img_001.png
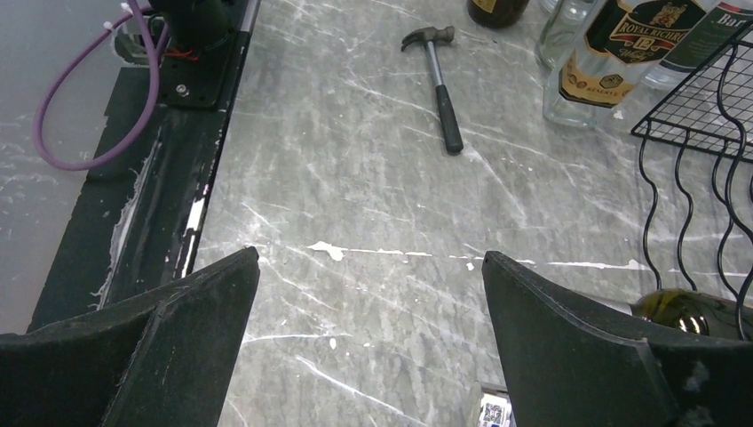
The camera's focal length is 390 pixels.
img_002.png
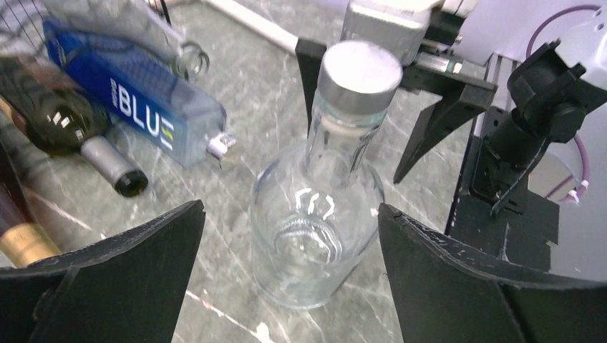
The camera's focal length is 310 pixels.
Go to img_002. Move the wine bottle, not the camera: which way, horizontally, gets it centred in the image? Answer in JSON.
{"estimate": "right"}

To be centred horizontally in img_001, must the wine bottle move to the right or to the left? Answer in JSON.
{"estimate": "left"}

